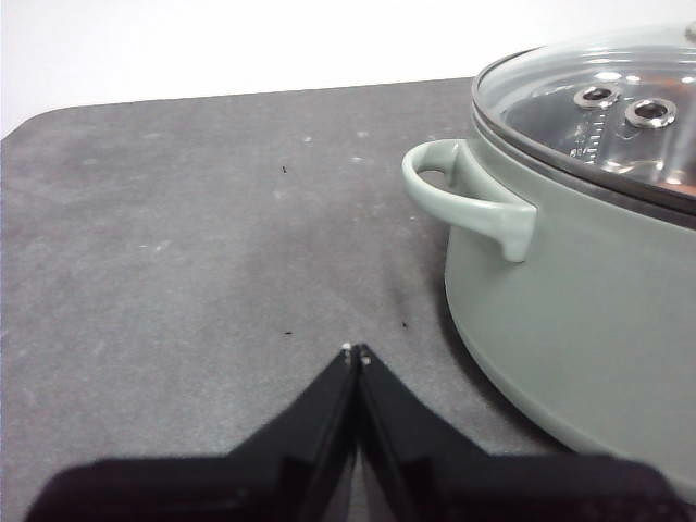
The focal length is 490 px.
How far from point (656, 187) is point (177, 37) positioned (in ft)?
2.194

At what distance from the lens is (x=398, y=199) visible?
1.454ft

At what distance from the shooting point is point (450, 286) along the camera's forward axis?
0.877 feet

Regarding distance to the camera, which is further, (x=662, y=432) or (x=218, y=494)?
(x=662, y=432)

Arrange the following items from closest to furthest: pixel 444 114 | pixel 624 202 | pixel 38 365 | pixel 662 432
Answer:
pixel 624 202
pixel 662 432
pixel 38 365
pixel 444 114

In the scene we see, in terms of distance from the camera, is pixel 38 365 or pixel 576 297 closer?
pixel 576 297

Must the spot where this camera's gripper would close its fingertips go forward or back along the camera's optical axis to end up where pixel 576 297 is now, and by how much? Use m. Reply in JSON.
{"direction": "forward", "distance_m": 0.050}

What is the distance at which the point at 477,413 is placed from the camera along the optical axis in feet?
0.836

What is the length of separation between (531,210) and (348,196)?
28.1cm

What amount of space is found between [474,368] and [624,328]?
0.380 feet

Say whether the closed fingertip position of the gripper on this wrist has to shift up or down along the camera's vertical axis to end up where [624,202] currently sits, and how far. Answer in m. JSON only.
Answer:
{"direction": "up", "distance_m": 0.045}

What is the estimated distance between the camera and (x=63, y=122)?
63.4 centimetres

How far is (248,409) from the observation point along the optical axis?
260mm

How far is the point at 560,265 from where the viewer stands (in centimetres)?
18.3

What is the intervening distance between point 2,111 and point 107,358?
1.840 ft

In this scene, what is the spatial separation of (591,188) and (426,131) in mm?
434

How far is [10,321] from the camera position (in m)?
0.321

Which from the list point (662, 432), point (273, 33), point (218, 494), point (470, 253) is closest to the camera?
point (218, 494)

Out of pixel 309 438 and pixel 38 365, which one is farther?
pixel 38 365

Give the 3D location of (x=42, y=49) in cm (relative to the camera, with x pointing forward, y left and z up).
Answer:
(63.9, 40.5, 27.5)

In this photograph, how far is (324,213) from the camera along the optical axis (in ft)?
1.400

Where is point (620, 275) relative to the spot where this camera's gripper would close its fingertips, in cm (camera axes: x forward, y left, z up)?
(3.4, -8.9, 2.2)

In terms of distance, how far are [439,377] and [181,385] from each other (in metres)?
0.144

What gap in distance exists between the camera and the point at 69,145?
1.865 ft

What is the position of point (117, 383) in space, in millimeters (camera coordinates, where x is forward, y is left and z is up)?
(277, 133, -68)

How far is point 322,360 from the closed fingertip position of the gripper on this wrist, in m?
0.158

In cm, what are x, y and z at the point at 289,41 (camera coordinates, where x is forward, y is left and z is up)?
(68.8, 9.2, 30.6)
